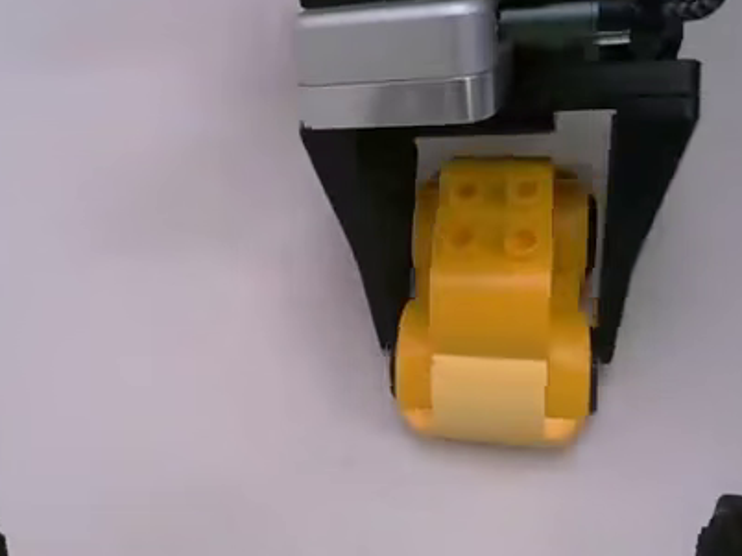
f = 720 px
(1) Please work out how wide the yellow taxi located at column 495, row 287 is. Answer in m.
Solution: The span of the yellow taxi located at column 495, row 287 from edge to edge is 0.053 m.
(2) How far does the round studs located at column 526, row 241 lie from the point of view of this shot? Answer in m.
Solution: In this image, the depth of the round studs located at column 526, row 241 is roughly 0.194 m.
